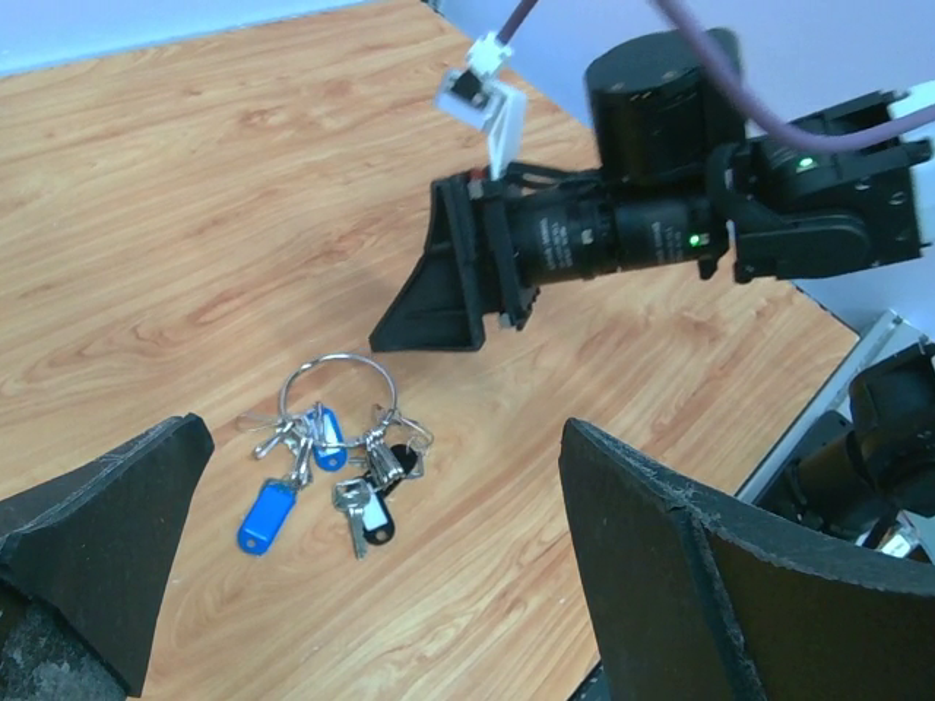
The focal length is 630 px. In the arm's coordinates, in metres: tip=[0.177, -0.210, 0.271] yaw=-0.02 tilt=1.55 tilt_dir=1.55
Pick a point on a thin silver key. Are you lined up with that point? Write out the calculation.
Thin silver key: at (351, 492)
Where the gripper would land, going straight down: (289, 669)
Error right in the picture ≈ 0.030 m
Error up in the picture ≈ 0.108 m
Picture right, in the arm's axes = (cos(yaw), sin(yaw)) = (cos(-0.02), sin(-0.02)) = (1.000, -0.020)
Picture up, in the arm's axes = (-sin(yaw), cos(yaw)) = (0.020, 1.000)
Move = error right × picture right + error up × picture up = 0.030 × (1.000, -0.020) + 0.108 × (0.020, 1.000) = (0.032, 0.107) m
Goal = tip + move = (0.177, -0.210) + (0.032, 0.107) = (0.209, -0.103) m
Length of the move = √(0.032² + 0.107²) = 0.112 m
Lined up (within 0.02 m)? 0.112 ≥ 0.02, so no
